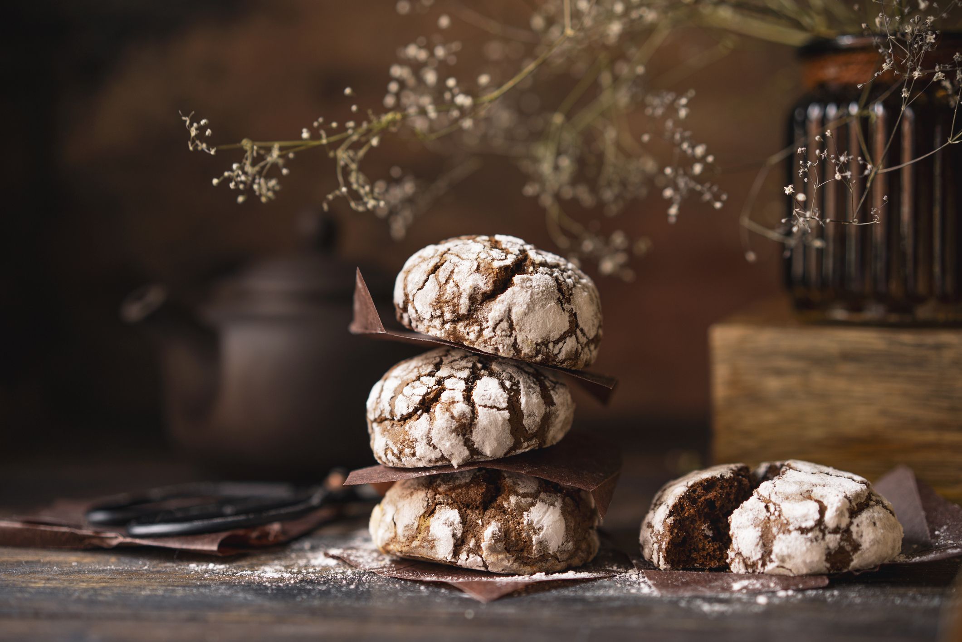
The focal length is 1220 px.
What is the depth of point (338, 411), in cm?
43.5
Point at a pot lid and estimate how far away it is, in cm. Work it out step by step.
Location: (290, 277)
Edges: (210, 310), (337, 256)
Apparent span = sqrt((337 - 210)**2 + (310 - 256)**2) = 138 px
True span ~ 5.0 cm
Distance from the camera = focal length * true span / apparent span = 1220 * 5.0 / 138 = 44.2 cm
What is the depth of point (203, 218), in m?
0.587
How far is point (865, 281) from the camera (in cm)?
39.9
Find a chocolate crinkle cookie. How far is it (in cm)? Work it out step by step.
Location: (488, 523)
Edges: (372, 515), (595, 528)
Apparent span = sqrt((595 - 372)**2 + (528 - 515)**2) = 223 px
True span ~ 6.2 cm
Distance from the camera = focal length * true span / apparent span = 1220 * 6.2 / 223 = 33.9 cm
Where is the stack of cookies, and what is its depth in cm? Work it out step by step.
Location: (486, 406)
Edges: (474, 568), (495, 236)
Apparent span = sqrt((495 - 474)**2 + (568 - 236)**2) = 333 px
True span ~ 9.2 cm
Distance from the camera = focal length * true span / apparent span = 1220 * 9.2 / 333 = 33.7 cm
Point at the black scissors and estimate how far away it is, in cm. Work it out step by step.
Location: (219, 506)
Edges: (86, 517), (375, 494)
Apparent span = sqrt((375 - 86)**2 + (517 - 494)**2) = 290 px
True span ~ 9.3 cm
Distance from the camera = focal length * true span / apparent span = 1220 * 9.3 / 290 = 39.1 cm
